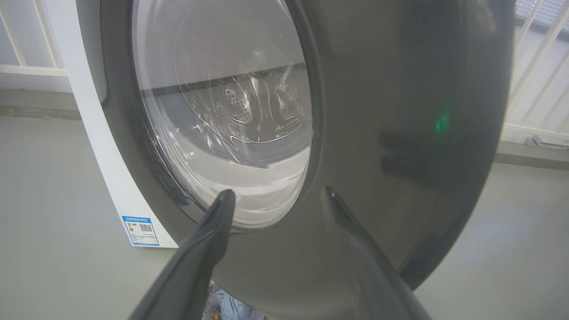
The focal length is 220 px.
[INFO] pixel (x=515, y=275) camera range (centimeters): 63
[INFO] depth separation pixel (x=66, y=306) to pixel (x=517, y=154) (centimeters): 84
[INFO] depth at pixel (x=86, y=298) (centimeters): 44
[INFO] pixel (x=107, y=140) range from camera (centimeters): 39
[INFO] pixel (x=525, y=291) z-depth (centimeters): 58
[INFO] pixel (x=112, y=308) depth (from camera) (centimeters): 44
